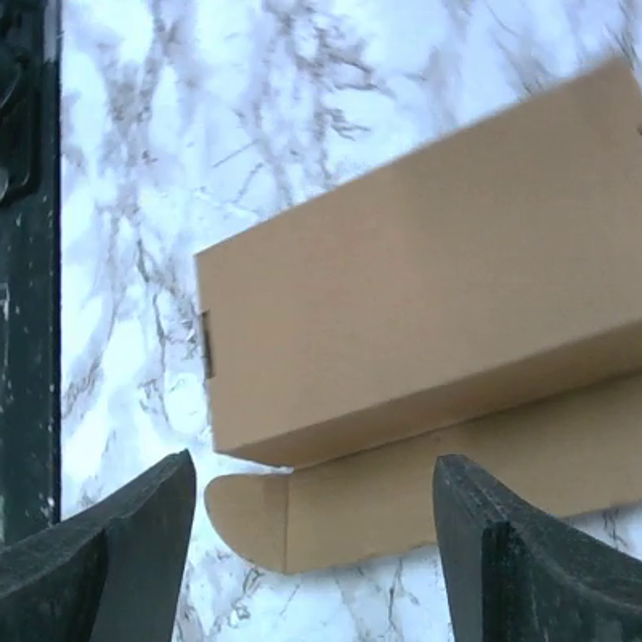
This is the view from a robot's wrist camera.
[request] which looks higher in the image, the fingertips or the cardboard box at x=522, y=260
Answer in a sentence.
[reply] The cardboard box at x=522, y=260 is higher in the image.
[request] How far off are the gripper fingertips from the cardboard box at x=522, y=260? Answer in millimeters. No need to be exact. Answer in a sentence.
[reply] The cardboard box at x=522, y=260 is 107 mm away.
